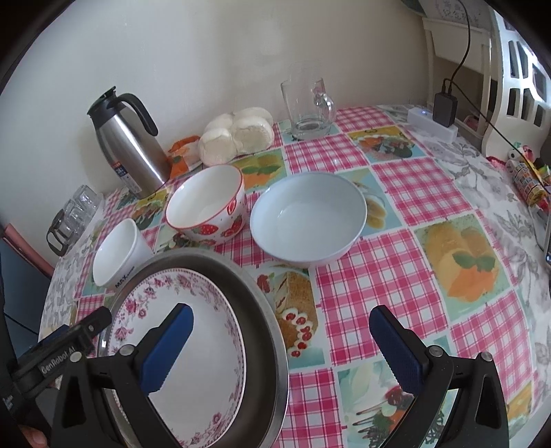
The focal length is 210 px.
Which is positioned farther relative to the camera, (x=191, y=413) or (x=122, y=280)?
(x=122, y=280)

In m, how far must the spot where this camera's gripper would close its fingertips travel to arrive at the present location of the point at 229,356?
0.076

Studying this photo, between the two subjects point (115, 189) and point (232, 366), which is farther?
point (115, 189)

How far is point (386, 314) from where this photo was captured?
91 mm

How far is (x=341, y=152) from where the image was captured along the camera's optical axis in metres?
0.323

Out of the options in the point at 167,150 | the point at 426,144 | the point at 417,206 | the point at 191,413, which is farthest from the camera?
the point at 167,150

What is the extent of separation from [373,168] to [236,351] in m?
0.302

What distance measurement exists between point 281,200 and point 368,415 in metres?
0.241

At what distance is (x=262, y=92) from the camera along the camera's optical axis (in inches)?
16.96

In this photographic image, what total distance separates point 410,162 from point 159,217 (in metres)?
0.461

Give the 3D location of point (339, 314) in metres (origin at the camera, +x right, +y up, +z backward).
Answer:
(0.059, -0.069, -0.191)

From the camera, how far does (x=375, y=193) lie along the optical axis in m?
0.261

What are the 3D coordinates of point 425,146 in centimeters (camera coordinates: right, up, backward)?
(27.3, 18.1, -29.5)

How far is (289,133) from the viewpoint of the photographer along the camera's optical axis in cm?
41.4

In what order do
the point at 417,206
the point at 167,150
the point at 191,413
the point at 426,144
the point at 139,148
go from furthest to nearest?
the point at 167,150, the point at 139,148, the point at 426,144, the point at 417,206, the point at 191,413

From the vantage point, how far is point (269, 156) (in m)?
0.368

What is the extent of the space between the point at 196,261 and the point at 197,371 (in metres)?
0.110

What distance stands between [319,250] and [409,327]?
4.75 inches

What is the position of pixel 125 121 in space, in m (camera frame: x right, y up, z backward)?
(-0.329, 0.260, -0.307)

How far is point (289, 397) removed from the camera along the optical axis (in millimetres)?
157

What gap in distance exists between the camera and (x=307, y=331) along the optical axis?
0.190m

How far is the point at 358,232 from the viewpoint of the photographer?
0.564ft

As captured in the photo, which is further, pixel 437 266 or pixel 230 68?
pixel 230 68

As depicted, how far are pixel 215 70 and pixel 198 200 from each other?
0.358 m

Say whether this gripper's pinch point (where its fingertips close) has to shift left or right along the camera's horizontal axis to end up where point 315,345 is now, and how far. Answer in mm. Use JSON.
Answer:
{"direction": "right", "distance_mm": 33}

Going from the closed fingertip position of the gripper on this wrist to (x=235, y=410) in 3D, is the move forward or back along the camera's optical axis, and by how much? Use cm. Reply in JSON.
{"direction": "back", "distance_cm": 2.0}

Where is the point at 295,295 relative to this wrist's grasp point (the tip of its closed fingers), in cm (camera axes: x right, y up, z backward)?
(1.6, -1.7, -8.6)
